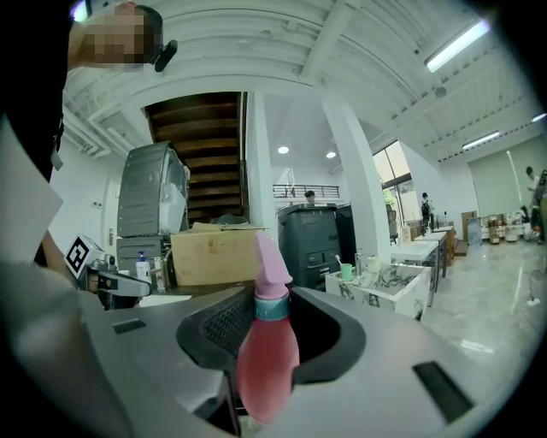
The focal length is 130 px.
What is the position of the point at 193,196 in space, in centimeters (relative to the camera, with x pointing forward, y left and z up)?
(208.7, 144.0, 45.9)

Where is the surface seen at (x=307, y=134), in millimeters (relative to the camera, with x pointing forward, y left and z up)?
(2558, -756, 1971)

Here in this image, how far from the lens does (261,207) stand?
0.938 meters

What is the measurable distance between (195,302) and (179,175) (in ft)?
4.825

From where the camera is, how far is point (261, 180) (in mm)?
958

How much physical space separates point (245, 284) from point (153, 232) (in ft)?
2.690

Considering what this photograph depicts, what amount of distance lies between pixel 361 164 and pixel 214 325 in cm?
133.8

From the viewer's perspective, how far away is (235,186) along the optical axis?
88.78 inches

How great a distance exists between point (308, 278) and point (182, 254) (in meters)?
0.953

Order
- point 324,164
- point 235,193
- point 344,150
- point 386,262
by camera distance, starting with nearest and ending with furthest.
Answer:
point 386,262, point 344,150, point 235,193, point 324,164

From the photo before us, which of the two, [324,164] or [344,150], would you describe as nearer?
[344,150]

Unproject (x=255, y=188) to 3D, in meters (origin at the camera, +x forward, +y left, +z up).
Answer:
(1.228, 0.173, 0.323)

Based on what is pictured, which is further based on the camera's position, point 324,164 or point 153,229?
point 324,164

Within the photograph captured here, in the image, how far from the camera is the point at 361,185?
1.003m

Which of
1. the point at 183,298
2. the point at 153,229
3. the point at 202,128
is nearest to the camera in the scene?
the point at 183,298

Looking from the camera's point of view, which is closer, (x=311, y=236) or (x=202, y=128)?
(x=311, y=236)

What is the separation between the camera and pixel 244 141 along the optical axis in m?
1.941

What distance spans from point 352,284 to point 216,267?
2.288 ft

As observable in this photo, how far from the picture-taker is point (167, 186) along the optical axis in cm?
89.5

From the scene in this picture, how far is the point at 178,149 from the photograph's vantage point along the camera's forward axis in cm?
144.7

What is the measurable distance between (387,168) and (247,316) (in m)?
5.571

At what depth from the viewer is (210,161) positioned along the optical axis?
1.754m

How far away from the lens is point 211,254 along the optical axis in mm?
616
